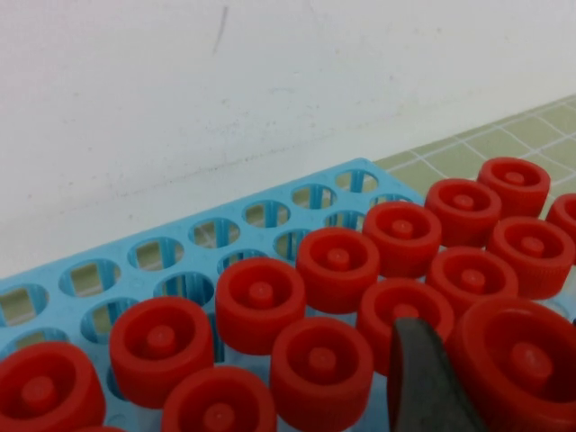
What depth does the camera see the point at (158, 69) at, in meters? From where the picture was taken, the point at (158, 69) is about 0.292 meters away.
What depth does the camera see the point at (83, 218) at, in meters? From where the picture was taken, the point at (83, 218) is about 0.316 meters away.
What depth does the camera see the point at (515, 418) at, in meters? From where the picture was taken, the point at (515, 418) is about 0.093 meters away.
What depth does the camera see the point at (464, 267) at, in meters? From where the picture was taken, the point at (464, 267) is about 0.183 meters away.
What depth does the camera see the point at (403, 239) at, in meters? From where the picture was taken, the point at (403, 239) is about 0.189 meters away.
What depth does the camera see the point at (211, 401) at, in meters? From where the picture was taken, the point at (211, 401) is about 0.139 meters away.
